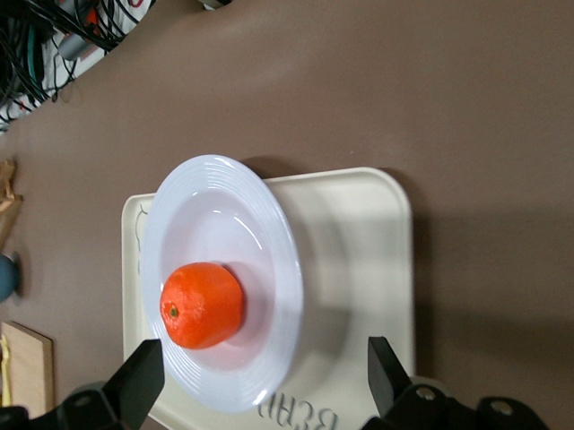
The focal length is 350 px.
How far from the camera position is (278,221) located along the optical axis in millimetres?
265

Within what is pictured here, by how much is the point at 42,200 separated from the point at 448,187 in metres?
0.814

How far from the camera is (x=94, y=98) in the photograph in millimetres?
556

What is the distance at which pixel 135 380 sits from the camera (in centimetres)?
12.2

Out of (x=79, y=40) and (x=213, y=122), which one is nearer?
(x=213, y=122)

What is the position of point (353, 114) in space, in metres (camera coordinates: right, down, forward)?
(0.047, -0.075, 0.253)

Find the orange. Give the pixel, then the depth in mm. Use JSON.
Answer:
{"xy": [202, 305], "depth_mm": 276}

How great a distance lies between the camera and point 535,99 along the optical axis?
0.183 meters

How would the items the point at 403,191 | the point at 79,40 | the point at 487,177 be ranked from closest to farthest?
the point at 487,177 → the point at 403,191 → the point at 79,40

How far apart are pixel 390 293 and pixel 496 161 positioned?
4.04 inches

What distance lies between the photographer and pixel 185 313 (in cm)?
27.4

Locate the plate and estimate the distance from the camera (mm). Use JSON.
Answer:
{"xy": [206, 205], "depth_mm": 333}

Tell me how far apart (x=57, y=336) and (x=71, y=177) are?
12.33 inches

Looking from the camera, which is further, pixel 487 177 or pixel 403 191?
pixel 403 191

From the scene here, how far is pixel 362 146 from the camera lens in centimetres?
24.9

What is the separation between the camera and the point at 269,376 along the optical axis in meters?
0.265

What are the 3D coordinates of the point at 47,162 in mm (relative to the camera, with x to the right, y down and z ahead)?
(-501, -111, 711)

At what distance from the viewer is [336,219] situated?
0.258 m

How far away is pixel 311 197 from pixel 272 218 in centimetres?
3.5
